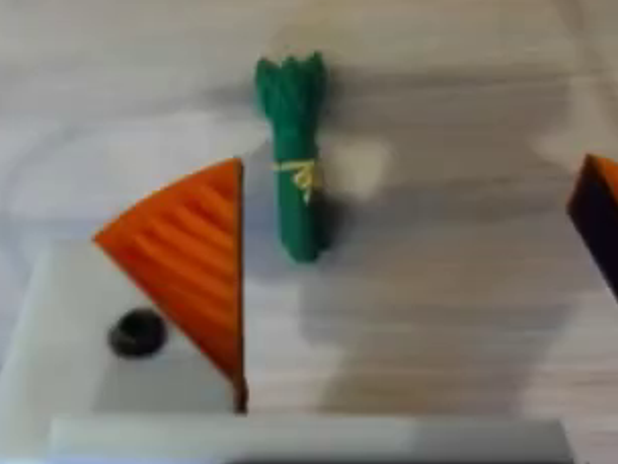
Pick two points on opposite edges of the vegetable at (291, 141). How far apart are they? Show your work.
Real size ≈ 9.4 cm
Endpoints: (291, 57), (291, 256)
Size in pixels = 256 − 57 = 199 px
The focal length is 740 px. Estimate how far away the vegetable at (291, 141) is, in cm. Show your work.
Depth = focal length × real size ÷ size in pixels = 740 × 9.4 ÷ 199 = 35.0 cm
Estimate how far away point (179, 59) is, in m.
0.381
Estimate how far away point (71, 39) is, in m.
0.390
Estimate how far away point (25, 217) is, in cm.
39.6
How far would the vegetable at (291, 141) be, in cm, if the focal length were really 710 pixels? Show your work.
Depth = focal length × real size ÷ size in pixels = 710 × 9.4 ÷ 199 = 33.5 cm
